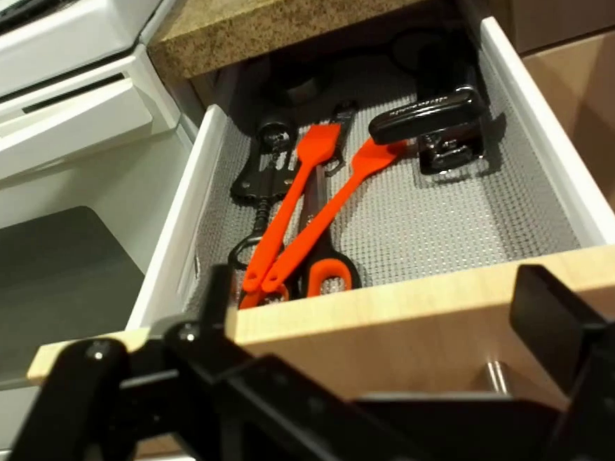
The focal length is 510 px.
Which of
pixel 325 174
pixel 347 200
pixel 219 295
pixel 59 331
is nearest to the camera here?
pixel 219 295

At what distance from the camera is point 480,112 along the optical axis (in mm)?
382

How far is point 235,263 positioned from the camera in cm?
40.6

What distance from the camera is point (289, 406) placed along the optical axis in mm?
85

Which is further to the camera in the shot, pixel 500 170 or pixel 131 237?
pixel 131 237

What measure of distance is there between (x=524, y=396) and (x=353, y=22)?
0.32 metres

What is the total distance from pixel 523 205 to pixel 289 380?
302 mm

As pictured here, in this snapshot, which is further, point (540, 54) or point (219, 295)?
point (540, 54)

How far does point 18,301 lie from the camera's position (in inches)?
25.84

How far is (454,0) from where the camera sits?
543mm

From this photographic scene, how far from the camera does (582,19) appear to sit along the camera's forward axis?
1.483 ft

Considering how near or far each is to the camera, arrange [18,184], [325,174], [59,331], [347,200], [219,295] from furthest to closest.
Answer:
[59,331] > [18,184] > [325,174] > [347,200] > [219,295]

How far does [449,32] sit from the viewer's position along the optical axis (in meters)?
0.52

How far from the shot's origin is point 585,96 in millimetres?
499

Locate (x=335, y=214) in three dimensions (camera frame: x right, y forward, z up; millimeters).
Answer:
(21, 396, 13)

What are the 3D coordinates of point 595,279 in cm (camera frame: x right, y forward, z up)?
(10.2, 18.9, -1.7)

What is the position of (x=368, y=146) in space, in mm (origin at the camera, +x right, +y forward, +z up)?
(52, 450, 73)

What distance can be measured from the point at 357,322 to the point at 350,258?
6.56 inches

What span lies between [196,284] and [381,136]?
0.611ft

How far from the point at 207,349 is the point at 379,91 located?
0.46m

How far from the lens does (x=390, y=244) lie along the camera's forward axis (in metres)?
0.37

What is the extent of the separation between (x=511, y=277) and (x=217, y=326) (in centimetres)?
12.7
